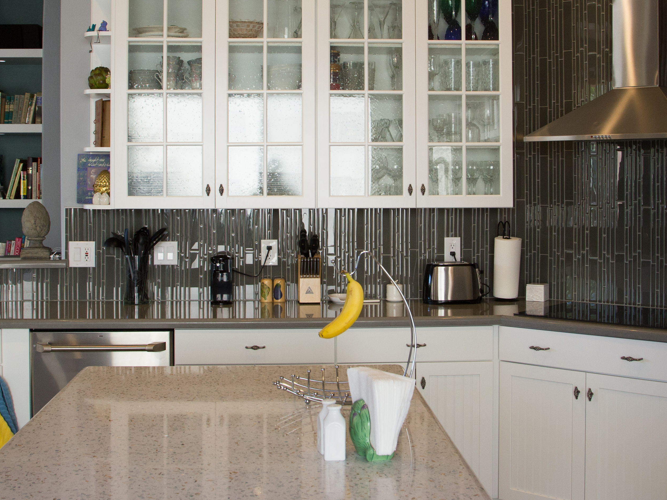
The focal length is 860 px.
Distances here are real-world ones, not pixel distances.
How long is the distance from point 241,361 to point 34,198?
280 cm

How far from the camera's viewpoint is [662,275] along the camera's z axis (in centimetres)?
380

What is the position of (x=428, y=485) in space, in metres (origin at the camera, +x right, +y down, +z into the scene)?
(0.18, 0.43, 1.63)

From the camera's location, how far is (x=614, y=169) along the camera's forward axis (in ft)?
12.8

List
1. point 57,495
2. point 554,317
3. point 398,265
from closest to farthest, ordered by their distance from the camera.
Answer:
point 57,495
point 554,317
point 398,265

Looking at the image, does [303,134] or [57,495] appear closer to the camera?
[57,495]

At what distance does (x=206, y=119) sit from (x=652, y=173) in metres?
2.02

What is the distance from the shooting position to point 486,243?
4213mm

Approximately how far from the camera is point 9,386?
3.62 meters

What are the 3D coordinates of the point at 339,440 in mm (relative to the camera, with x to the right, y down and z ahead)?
(14, 372, 1746)

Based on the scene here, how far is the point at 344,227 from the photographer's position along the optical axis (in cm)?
417

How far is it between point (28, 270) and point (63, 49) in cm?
106

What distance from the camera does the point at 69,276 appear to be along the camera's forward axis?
411 centimetres

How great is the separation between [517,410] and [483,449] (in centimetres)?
22

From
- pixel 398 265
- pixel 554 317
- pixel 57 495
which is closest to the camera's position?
pixel 57 495

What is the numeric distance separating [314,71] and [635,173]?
153 centimetres

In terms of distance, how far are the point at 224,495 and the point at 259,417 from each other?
19.6 inches

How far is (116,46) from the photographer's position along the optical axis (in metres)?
3.84

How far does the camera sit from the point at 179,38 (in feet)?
12.7

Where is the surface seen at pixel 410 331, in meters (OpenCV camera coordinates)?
(0.26, 0.27, 2.90)

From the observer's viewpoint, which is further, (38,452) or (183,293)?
(183,293)

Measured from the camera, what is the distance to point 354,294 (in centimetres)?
200

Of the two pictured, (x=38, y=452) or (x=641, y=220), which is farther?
(x=641, y=220)
